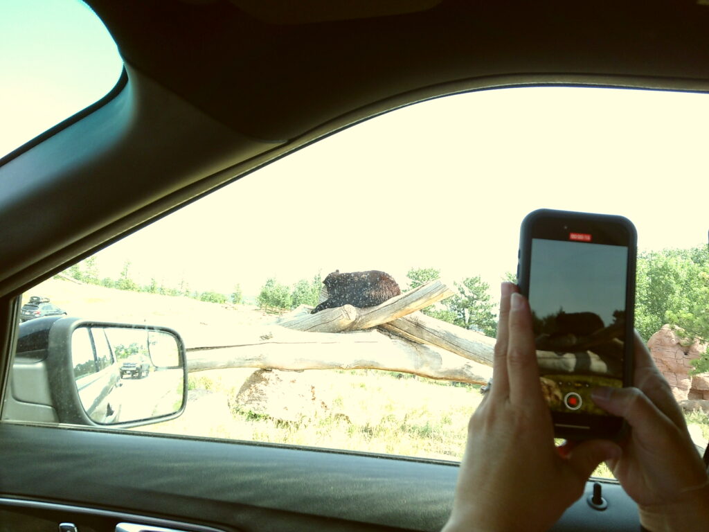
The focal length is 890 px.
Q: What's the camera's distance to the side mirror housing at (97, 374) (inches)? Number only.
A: 54.3
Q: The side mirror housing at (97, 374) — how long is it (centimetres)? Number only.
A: 27.0
